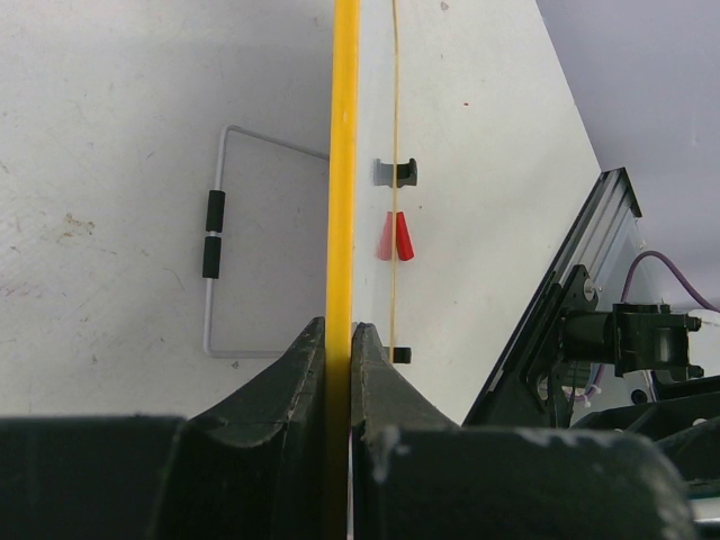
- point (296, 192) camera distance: 36.2 centimeters.
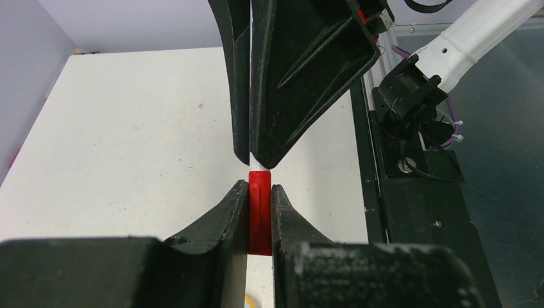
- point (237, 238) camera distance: 9.4 centimeters.
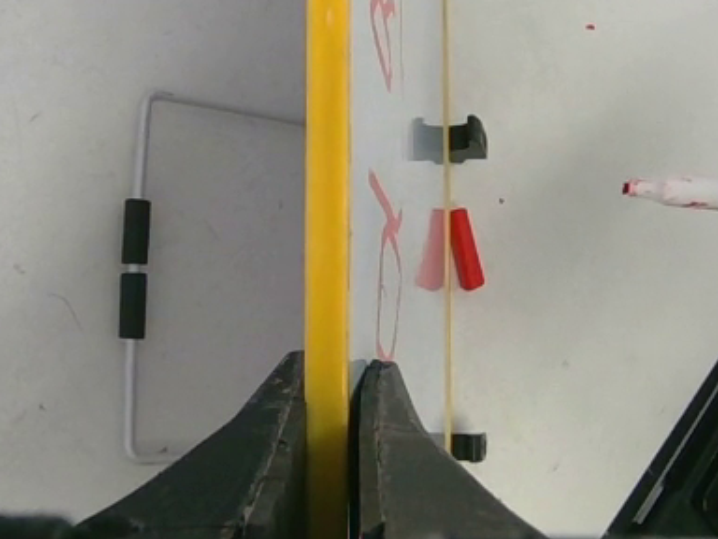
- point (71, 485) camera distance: 31.0 centimeters.
